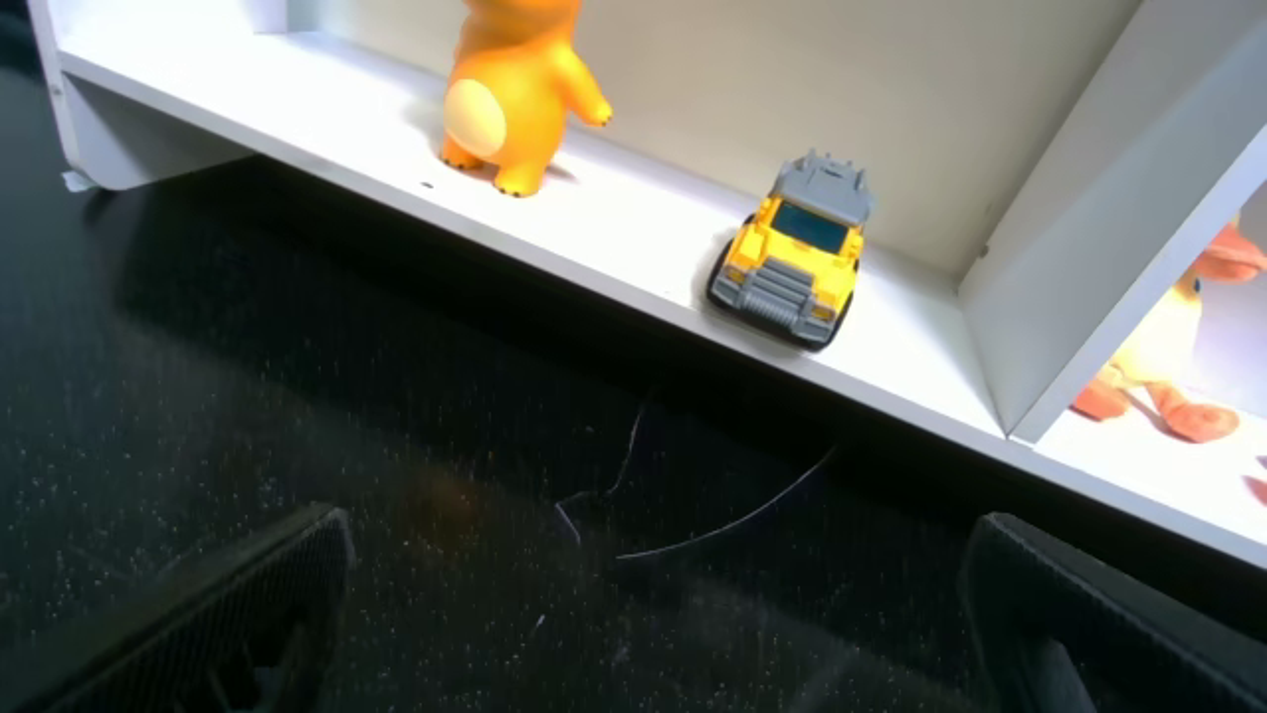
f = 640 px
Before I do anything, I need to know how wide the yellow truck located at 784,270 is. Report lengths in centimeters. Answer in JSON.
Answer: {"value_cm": 5.3}
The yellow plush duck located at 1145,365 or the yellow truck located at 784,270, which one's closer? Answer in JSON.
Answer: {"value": "yellow truck"}
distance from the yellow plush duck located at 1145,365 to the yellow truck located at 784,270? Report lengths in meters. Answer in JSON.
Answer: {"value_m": 0.235}
